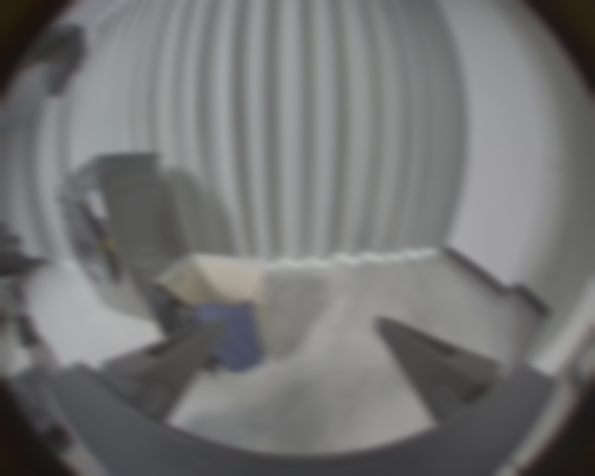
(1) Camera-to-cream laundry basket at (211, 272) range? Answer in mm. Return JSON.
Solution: {"estimate_mm": 647}
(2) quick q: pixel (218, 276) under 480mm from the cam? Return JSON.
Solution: {"estimate": false}
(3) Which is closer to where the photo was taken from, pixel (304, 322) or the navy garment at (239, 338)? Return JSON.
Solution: {"estimate": "navy garment at (239, 338)"}
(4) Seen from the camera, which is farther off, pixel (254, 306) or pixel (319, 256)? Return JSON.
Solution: {"estimate": "pixel (319, 256)"}
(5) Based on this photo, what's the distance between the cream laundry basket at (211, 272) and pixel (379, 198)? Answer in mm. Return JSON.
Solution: {"estimate_mm": 1108}
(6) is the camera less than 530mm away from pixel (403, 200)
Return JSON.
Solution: {"estimate": false}
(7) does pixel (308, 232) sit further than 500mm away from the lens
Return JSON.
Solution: {"estimate": true}
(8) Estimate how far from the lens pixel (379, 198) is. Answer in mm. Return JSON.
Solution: {"estimate_mm": 1033}
